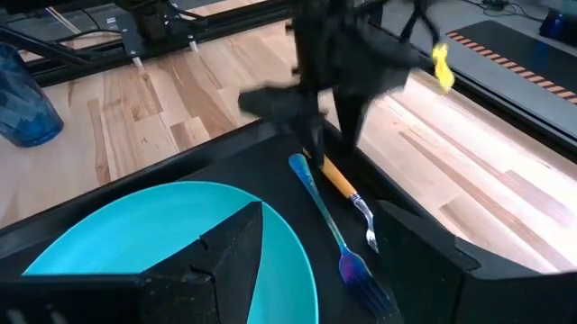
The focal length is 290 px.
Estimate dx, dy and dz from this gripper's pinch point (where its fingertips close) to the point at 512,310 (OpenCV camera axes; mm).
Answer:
(25, 6, -62)

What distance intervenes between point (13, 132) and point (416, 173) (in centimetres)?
52.5

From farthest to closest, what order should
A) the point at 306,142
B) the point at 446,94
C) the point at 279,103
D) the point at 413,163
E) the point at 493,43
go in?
the point at 493,43 → the point at 446,94 → the point at 413,163 → the point at 306,142 → the point at 279,103

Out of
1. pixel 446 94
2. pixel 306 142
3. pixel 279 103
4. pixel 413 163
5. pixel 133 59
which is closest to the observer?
pixel 279 103

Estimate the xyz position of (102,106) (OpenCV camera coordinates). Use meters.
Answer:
(-0.306, -0.090, 0.463)

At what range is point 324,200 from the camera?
1.075ft

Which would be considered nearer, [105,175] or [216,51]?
[105,175]

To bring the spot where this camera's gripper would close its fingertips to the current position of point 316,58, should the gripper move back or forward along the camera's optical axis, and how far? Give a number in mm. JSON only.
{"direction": "forward", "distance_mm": 153}

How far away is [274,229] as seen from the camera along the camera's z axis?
28.2 centimetres

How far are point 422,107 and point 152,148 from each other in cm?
38.9

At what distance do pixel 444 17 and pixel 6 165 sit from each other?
10.127 ft

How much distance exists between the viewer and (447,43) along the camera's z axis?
7.475 ft

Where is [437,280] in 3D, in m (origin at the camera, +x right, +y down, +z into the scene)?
(0.033, 0.027, 0.067)

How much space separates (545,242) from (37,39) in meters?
0.745

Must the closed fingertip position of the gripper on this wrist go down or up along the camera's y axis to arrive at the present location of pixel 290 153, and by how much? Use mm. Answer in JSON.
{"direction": "up", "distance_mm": 30}

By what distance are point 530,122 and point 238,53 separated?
478mm

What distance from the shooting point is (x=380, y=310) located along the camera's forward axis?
0.827 ft

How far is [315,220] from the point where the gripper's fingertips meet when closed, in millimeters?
207

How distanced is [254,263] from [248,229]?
0.054 ft

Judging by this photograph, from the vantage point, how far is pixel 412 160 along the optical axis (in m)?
0.364

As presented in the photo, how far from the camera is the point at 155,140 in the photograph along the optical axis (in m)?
0.406

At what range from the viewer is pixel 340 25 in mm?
247

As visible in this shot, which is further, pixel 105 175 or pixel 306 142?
pixel 105 175

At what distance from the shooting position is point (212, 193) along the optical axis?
308 mm

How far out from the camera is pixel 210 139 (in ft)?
1.326

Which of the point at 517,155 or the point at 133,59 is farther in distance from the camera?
the point at 133,59

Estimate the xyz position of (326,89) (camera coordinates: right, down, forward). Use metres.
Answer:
(0.031, -0.069, 0.275)
